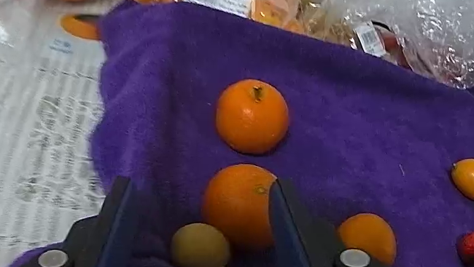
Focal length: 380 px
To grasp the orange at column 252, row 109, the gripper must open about 4cm.
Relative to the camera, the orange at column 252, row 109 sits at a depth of 20cm.
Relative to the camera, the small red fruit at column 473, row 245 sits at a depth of 18cm.
